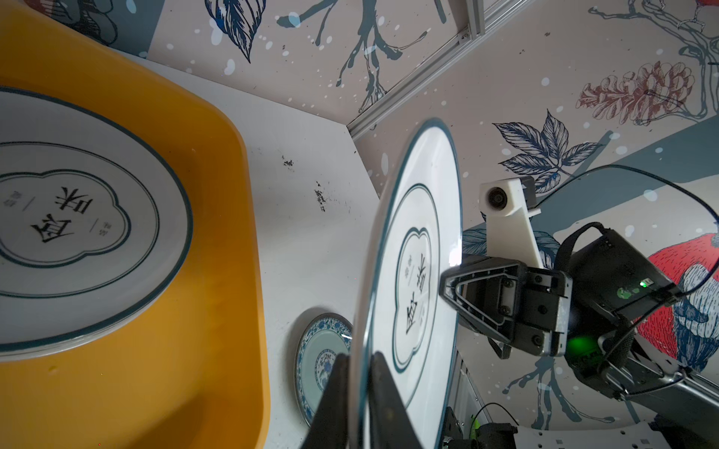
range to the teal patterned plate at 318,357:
37 cm
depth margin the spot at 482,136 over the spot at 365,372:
60 cm
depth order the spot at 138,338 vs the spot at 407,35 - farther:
The spot at 407,35
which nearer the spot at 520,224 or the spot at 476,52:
The spot at 520,224
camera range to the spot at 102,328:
17 cm
